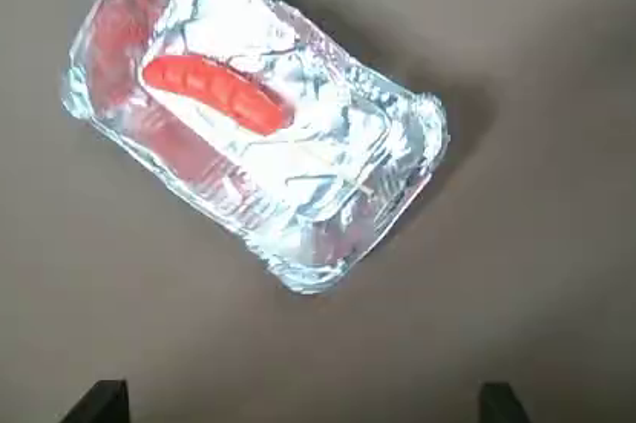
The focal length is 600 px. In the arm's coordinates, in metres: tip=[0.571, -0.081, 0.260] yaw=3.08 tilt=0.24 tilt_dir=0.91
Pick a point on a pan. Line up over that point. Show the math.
Pan: at (353, 150)
Spot straight below the gripper: (383, 156)
Gap right in the image ≈ -0.021 m
Gap up in the image ≈ 0.002 m
Image right, in the arm's axes = (cos(yaw), sin(yaw)) = (cos(3.08), sin(3.08)) = (-0.998, 0.062)
Image up, in the arm's axes = (-sin(yaw), cos(yaw)) = (-0.062, -0.998)
Move = gap right × image right + gap up × image up = -0.021 × (-0.998, 0.062) + 0.002 × (-0.062, -0.998) = (0.021, -0.003) m
Target = tip + move = (0.571, -0.081) + (0.021, -0.003) = (0.592, -0.084) m
Distance to move = √(0.021² + (-0.003)²) = 0.021 m
Lined up before moving (within 0.02 m)? 0.021 ≥ 0.02, so no
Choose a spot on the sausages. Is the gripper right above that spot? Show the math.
Sausages: at (212, 94)
Spot straight below the gripper: (383, 156)
Gap right in the image ≈ -0.117 m
Gap up in the image ≈ 0.038 m
Image right, in the arm's axes = (cos(yaw), sin(yaw)) = (cos(3.08), sin(3.08)) = (-0.998, 0.062)
Image up, in the arm's axes = (-sin(yaw), cos(yaw)) = (-0.062, -0.998)
Move = gap right × image right + gap up × image up = -0.117 × (-0.998, 0.062) + 0.038 × (-0.062, -0.998) = (0.114, -0.045) m
Target = tip + move = (0.571, -0.081) + (0.114, -0.045) = (0.685, -0.126) m
Distance to move = √(0.114² + (-0.045)²) = 0.123 m
Lined up (within 0.02 m)? 0.123 ≥ 0.02, so no
